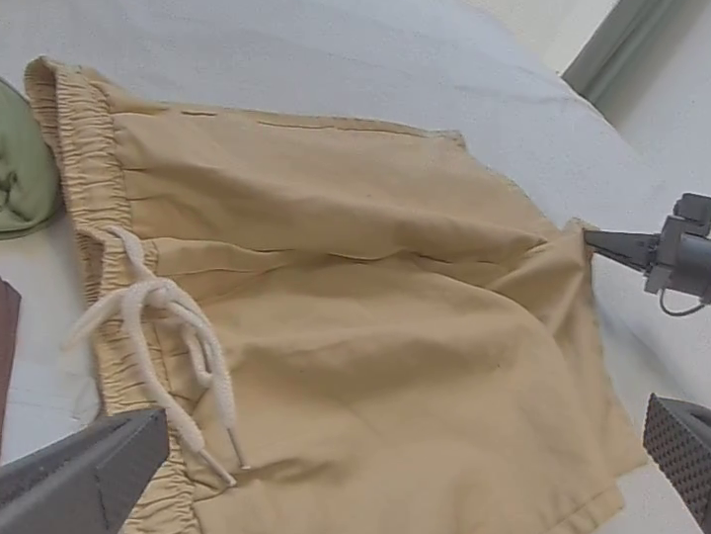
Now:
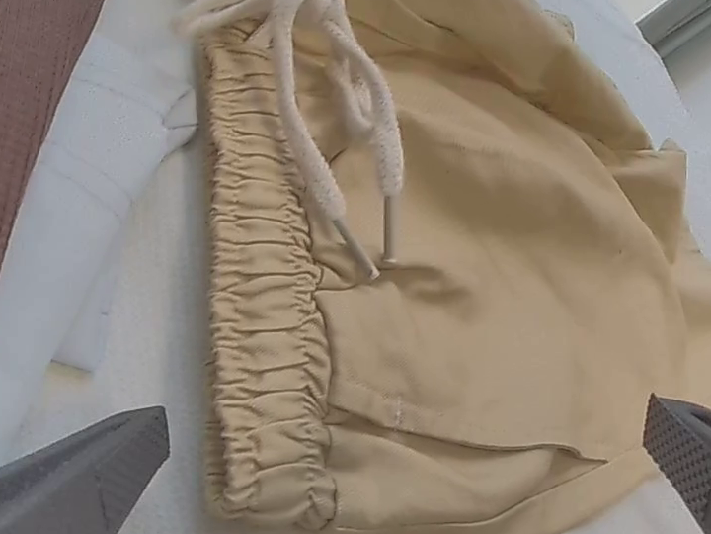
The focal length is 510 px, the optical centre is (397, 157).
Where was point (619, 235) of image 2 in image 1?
[491, 353]
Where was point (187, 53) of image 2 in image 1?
[82, 351]
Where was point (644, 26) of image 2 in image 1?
[576, 67]
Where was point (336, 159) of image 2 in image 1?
[197, 404]
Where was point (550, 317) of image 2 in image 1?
[428, 455]
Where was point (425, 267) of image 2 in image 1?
[283, 460]
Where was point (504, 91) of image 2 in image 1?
[362, 268]
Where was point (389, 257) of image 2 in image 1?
[245, 466]
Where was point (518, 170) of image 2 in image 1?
[371, 346]
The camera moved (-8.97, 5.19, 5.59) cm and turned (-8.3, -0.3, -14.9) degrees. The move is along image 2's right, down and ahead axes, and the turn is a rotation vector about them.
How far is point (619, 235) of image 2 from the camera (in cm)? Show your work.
Same point in image 1: (491, 353)
Lens distortion: too large to triangulate
Depth by eye ≈ 27.8 cm
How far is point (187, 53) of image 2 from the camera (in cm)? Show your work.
Same point in image 1: (82, 351)
Lens distortion: too large to triangulate
Depth by eye ≈ 15.8 cm
